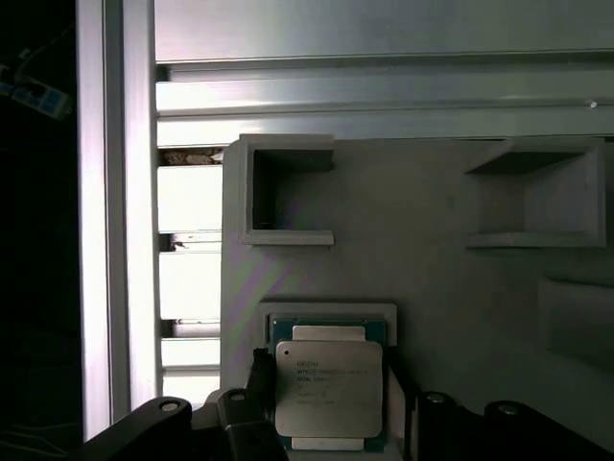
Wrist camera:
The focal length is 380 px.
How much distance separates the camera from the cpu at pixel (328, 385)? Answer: The camera is 5.8 inches from the cpu at pixel (328, 385).
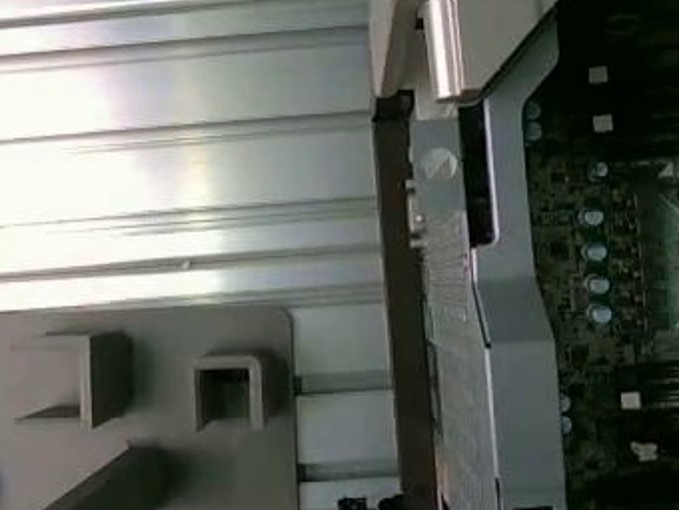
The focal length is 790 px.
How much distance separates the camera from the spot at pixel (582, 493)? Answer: The camera is 13.2 inches from the spot at pixel (582, 493).
